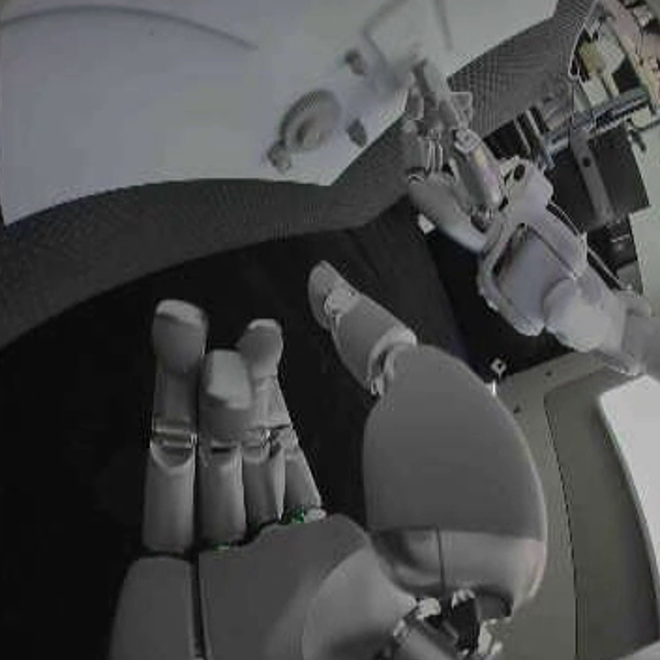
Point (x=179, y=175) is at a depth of 0.18 m.
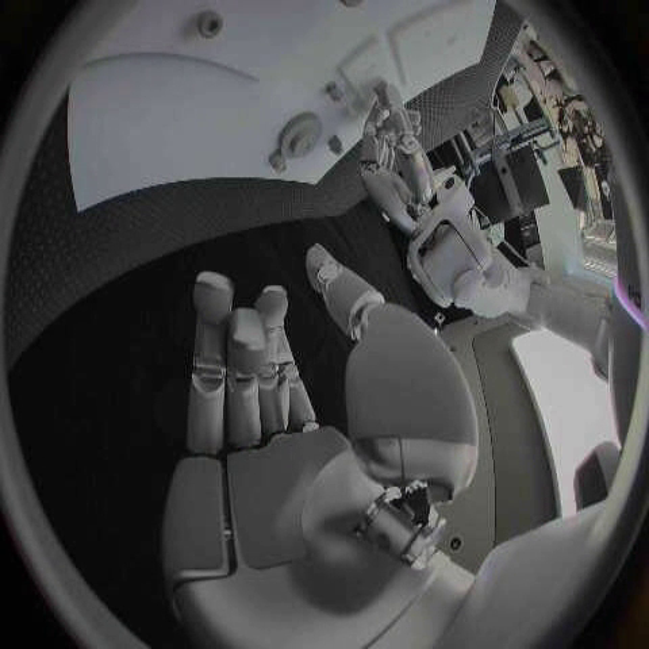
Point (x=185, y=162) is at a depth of 0.12 m.
